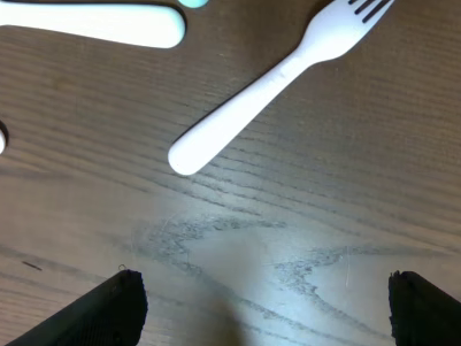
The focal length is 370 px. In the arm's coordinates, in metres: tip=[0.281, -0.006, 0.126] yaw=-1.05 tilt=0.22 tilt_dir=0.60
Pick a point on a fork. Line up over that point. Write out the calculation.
Fork: pixel (277, 78)
Going straight down, the gripper lands at: (265, 161)
Error right in the image ≈ 0.006 m
Error up in the image ≈ 0.050 m
Image right, in the arm's axes = (cos(yaw), sin(yaw)) = (cos(-1.05), sin(-1.05)) = (0.498, -0.867)
Image up, in the arm's axes = (-sin(yaw), cos(yaw)) = (0.867, 0.498)
Move = error right × image right + error up × image up = 0.006 × (0.498, -0.867) + 0.050 × (0.867, 0.498) = (0.046, 0.020) m
Goal = tip + move = (0.281, -0.006) + (0.046, 0.020) = (0.327, 0.014) m
Distance to move = √(0.046² + 0.020²) = 0.050 m
Lined up before moving (within 0.02 m)? 0.050 ≥ 0.02, so no
